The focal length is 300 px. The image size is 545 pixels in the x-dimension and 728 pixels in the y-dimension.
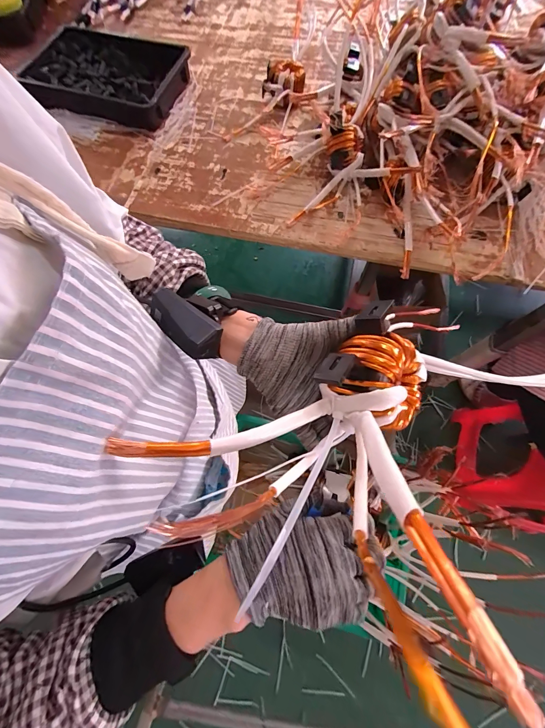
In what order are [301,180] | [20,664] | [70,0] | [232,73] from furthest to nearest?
1. [70,0]
2. [232,73]
3. [301,180]
4. [20,664]

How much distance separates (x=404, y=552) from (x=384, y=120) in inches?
38.04

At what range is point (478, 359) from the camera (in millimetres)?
946

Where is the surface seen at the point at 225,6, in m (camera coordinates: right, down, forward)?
(-0.151, -1.151, 0.984)

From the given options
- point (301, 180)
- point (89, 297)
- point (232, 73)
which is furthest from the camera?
point (232, 73)

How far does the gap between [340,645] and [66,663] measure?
3.707 ft

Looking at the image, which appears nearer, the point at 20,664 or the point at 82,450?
the point at 82,450

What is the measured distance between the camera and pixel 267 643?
101.4 centimetres

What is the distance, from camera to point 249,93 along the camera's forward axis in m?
0.825

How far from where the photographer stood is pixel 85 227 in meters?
0.194

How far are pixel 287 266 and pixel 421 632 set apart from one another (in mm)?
1411

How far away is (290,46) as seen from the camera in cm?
88.5

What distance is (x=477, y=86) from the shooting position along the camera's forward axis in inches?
22.48

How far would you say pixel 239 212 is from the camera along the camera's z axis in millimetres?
663

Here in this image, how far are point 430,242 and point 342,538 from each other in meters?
0.619

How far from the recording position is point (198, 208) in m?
0.671

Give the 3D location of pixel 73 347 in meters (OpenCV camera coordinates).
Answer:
(-0.101, -0.008, 0.155)

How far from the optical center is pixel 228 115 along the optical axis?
79.8 centimetres

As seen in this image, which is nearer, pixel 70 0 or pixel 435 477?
pixel 435 477

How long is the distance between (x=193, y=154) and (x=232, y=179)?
0.429 feet

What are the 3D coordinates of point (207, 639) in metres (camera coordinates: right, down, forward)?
(-0.050, 0.213, 0.236)

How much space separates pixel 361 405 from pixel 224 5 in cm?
142.2

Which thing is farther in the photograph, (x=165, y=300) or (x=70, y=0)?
(x=70, y=0)
